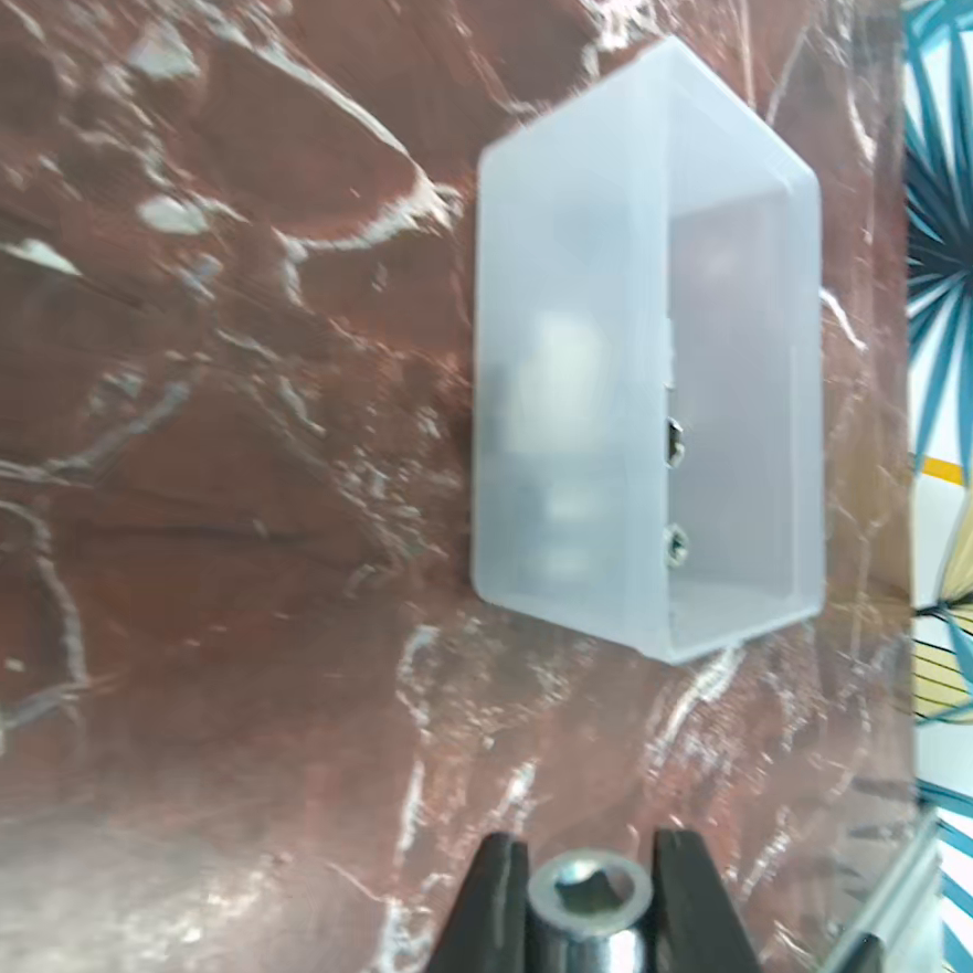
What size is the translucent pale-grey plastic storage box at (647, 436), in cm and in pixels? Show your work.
Actual size ≈ 13.9 cm
Edge pixels: (647, 51), (647, 655)
Size in pixels = 655 - 51 = 604 px
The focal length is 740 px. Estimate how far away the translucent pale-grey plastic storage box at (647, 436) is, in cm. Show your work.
Distance from the camera = focal length × actual size / size in pixels = 740 × 13.9 / 604 = 17.0 cm
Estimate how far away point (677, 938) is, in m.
0.074
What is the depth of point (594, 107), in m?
0.197
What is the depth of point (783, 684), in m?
0.410
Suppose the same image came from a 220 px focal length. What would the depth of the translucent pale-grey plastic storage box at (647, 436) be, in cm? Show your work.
Distance from the camera = focal length × actual size / size in pixels = 220 × 13.9 / 604 = 5.1 cm
